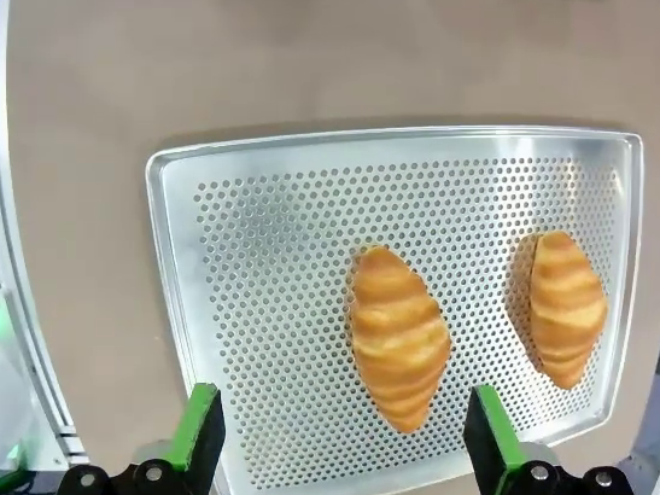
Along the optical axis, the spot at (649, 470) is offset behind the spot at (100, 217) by 34.1 cm.
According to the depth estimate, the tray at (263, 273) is 29.8 cm from the camera.
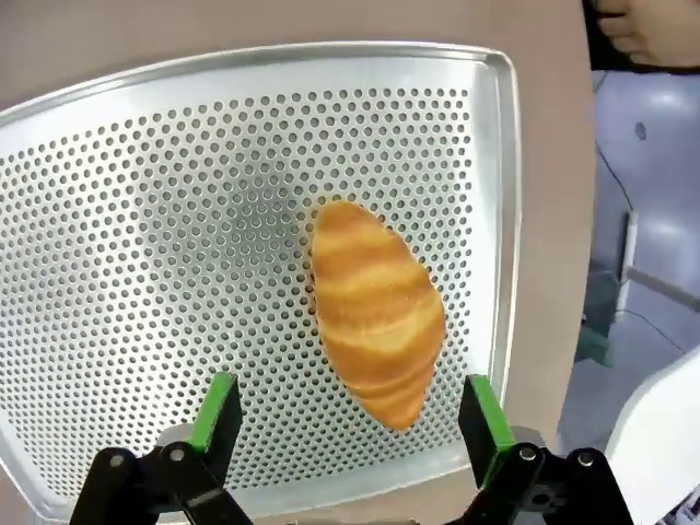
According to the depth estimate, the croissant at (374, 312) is 18.6 cm from the camera.
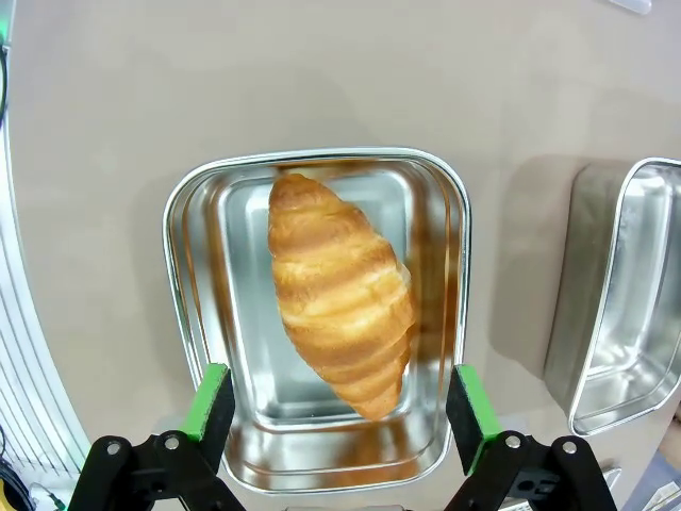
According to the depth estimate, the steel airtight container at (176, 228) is 15.1 cm from the camera.
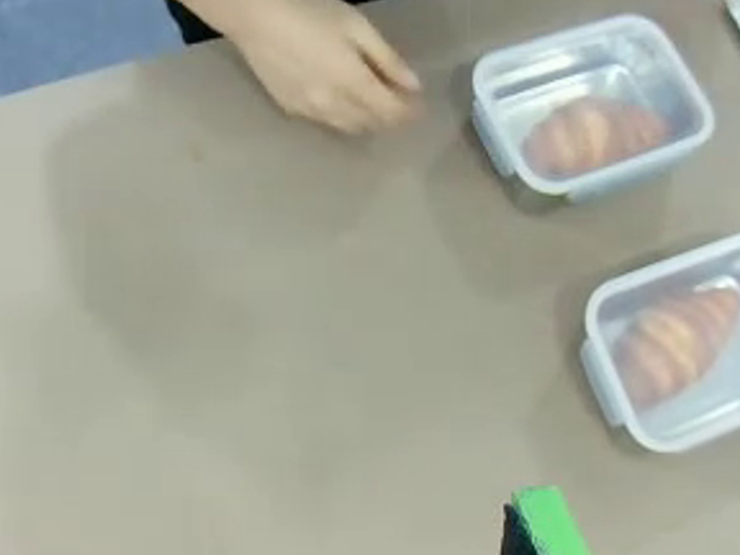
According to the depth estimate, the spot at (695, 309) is 71.0 cm from the camera.
